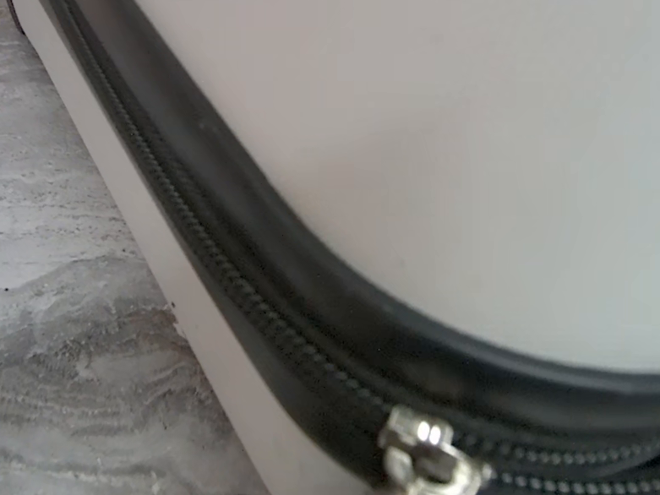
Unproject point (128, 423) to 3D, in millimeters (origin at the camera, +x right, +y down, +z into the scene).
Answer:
(-66, 53, 189)

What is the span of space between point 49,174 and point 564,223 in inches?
10.30

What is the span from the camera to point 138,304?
220 millimetres

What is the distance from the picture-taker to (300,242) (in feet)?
0.249

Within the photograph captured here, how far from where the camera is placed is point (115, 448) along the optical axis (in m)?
0.183

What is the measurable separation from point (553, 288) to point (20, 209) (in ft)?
0.812

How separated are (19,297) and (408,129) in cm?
20.4

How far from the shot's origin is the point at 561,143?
0.170 feet

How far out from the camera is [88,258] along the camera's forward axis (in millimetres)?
232

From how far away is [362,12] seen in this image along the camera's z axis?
0.063m

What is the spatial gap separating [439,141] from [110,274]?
19.8 centimetres

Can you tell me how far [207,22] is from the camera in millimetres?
86

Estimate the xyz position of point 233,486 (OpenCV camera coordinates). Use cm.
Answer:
(-3.0, 6.7, 17.9)

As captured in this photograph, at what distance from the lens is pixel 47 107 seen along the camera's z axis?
298mm

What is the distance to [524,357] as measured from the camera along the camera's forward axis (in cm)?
6.5

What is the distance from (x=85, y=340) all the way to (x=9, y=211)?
8.0 centimetres

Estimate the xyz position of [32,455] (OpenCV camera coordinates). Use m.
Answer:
(-0.092, 0.059, 0.179)
